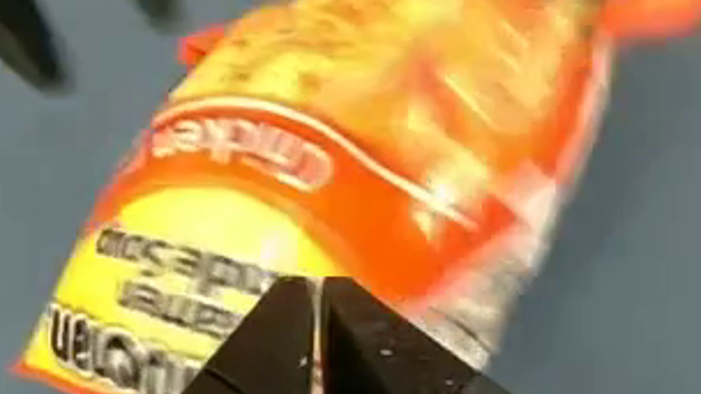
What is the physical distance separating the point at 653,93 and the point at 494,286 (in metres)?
0.06

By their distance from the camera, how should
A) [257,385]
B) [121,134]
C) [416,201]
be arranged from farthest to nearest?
[121,134] → [416,201] → [257,385]

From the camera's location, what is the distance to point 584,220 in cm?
15.9

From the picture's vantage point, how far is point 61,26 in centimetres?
27.5

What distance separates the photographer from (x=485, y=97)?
5.31 inches

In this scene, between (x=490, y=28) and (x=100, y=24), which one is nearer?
(x=490, y=28)

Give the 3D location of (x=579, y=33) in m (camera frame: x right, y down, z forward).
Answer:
(0.040, -0.029, 0.138)

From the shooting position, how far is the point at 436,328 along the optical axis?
0.13m

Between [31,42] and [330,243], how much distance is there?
98 mm

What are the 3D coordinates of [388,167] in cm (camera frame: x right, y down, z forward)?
(0.6, -0.5, 13.1)

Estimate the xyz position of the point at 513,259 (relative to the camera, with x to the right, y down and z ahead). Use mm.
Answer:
(28, 11, 136)

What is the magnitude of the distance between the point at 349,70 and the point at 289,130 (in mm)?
16

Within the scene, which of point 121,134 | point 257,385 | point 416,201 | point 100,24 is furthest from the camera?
point 100,24

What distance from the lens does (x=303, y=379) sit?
7.5cm

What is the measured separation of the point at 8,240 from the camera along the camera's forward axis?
244 millimetres

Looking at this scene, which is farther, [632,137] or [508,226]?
[632,137]

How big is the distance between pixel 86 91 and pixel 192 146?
5.07 inches

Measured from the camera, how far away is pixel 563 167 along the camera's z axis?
0.451ft

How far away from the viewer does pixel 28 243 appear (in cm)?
23.8

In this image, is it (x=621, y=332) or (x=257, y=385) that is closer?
(x=257, y=385)

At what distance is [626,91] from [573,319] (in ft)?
0.16

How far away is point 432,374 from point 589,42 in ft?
0.27

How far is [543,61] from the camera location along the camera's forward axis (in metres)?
0.14
